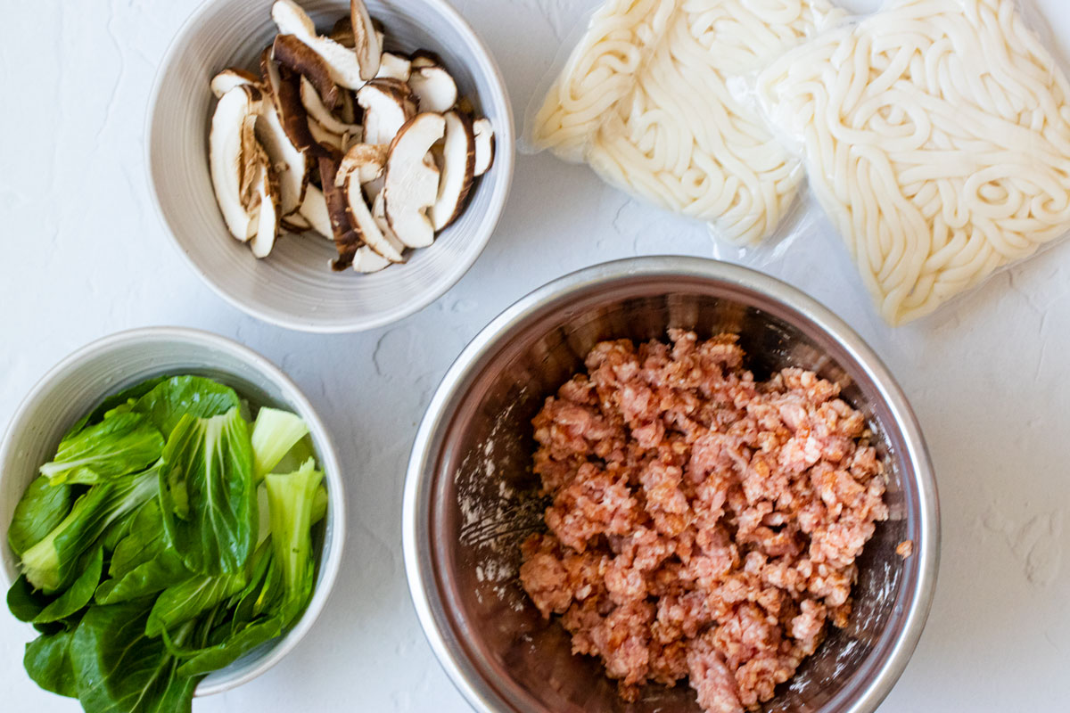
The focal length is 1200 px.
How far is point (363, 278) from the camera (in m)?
0.577
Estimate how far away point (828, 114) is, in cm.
56.5
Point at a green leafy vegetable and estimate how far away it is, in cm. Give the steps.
Pixel: (209, 493)
Edges: (208, 418), (214, 572)
Size in pixels = √((214 − 208)² + (572 − 418)²) = 154 px
True size ≈ 7.0 cm
Depth = focal length × true size / size in pixels = 1200 × 7.0 / 154 = 54.5 cm
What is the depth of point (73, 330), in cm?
60.8
